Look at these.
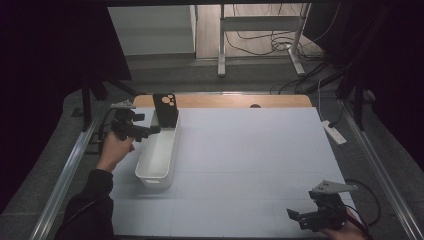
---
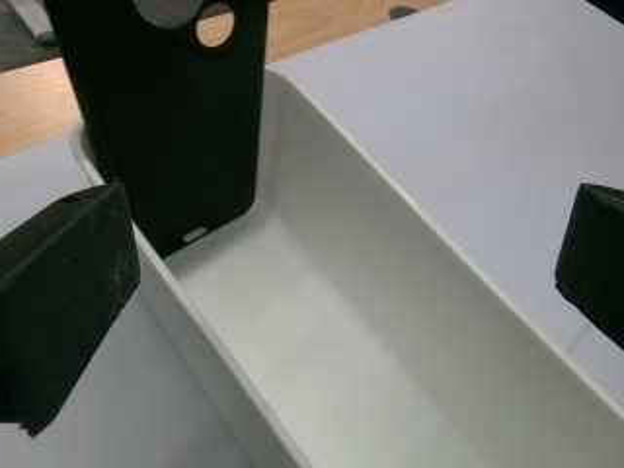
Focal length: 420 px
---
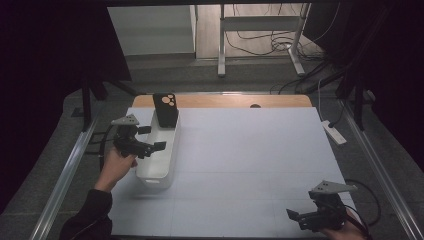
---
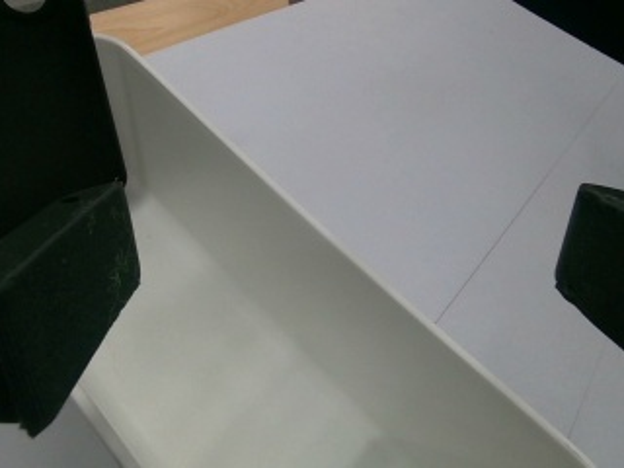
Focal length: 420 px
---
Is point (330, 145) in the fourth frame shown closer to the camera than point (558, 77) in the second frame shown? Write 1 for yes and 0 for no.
1
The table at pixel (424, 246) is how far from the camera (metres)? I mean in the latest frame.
approximately 0.285 m
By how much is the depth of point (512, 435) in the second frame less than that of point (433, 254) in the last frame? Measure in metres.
0.103 m
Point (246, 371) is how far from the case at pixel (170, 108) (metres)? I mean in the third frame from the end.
approximately 0.127 m
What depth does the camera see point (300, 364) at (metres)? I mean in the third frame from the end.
approximately 0.216 m
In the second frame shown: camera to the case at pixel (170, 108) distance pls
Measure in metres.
approximately 0.170 m
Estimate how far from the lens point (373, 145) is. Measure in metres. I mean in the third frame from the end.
approximately 0.318 m
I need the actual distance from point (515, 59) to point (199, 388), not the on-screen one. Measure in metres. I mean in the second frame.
approximately 0.428 m
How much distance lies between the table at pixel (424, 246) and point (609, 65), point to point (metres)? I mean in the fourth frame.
approximately 0.426 m
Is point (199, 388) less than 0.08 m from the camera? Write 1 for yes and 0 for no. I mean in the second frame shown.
0
